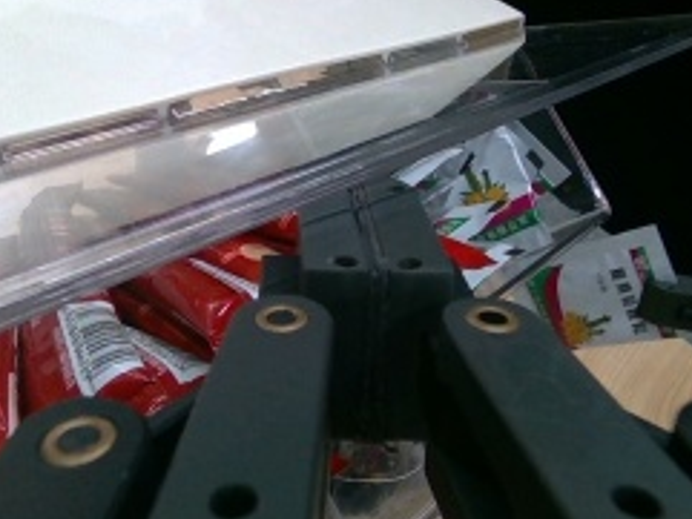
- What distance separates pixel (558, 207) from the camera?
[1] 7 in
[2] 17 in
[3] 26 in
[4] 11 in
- [4] 11 in
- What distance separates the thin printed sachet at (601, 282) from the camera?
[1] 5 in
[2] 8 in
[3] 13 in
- [3] 13 in
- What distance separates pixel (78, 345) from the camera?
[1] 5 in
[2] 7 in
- [1] 5 in
